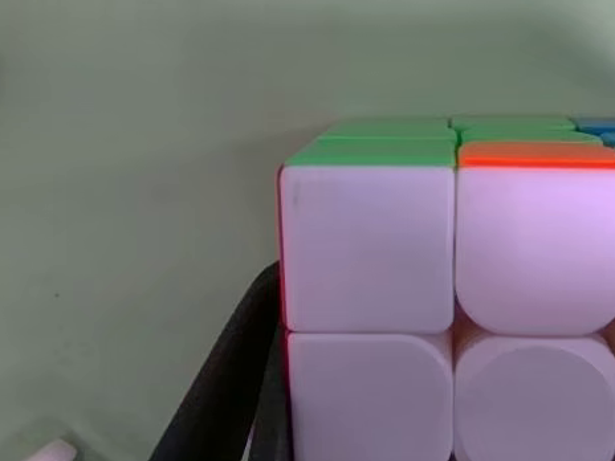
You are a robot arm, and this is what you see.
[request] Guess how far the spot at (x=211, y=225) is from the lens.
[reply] 152mm
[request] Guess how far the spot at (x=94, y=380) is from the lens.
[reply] 161mm
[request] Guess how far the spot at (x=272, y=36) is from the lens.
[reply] 144mm
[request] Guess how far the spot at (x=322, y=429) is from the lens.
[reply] 104mm
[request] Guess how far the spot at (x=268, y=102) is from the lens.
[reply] 146mm
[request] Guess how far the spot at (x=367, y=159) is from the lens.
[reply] 101mm
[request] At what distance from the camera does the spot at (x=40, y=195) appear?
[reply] 155mm
